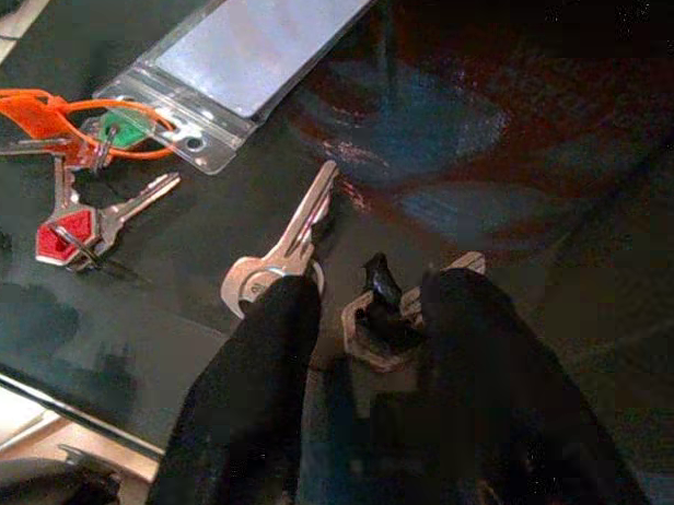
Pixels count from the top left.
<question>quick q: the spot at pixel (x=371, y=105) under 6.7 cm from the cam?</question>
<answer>No.</answer>
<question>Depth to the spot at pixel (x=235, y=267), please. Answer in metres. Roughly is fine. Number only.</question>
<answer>0.13</answer>
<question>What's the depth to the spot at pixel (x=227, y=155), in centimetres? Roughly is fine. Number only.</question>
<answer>15</answer>
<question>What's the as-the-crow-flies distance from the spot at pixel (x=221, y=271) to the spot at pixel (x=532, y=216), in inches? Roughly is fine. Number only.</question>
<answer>4</answer>
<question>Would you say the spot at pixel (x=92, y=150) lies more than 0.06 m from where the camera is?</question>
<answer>Yes.</answer>
